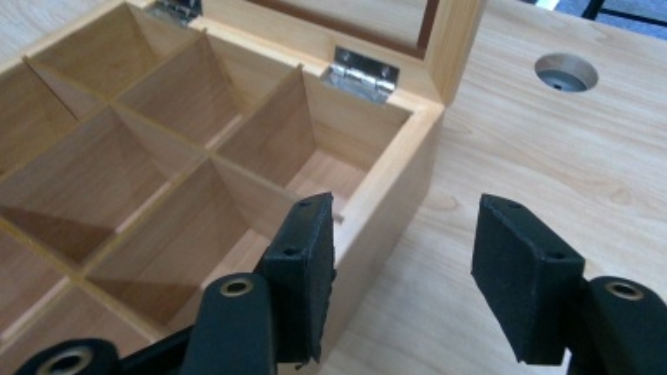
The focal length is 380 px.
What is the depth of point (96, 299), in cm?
13.9
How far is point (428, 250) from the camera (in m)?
0.222
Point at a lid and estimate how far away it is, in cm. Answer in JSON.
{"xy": [318, 32], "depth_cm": 19.9}
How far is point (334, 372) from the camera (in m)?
0.187
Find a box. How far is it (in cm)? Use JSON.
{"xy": [112, 169], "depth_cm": 20.5}
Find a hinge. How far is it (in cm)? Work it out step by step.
Location: (358, 73)
Opposite edges: (354, 94), (368, 57)
Apparent size = √((368 - 354)² + (94 - 57)²) = 40 px
True size ≈ 2.1 cm
Depth = focal length × true size / apparent size = 380 × 2.1 / 40 = 19.9 cm
